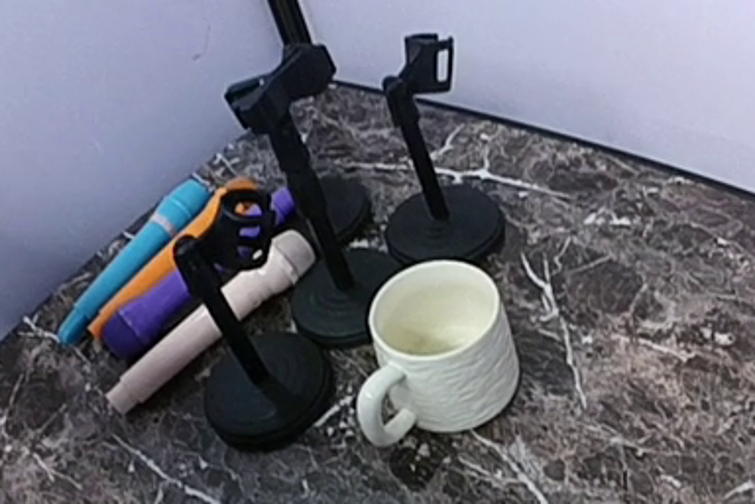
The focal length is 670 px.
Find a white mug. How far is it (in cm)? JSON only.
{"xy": [439, 323], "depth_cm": 49.5}
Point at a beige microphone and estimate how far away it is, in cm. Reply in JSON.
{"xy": [160, 357], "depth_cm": 56.9}
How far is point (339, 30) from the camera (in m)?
0.867
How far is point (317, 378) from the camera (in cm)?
53.3
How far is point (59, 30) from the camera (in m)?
0.675
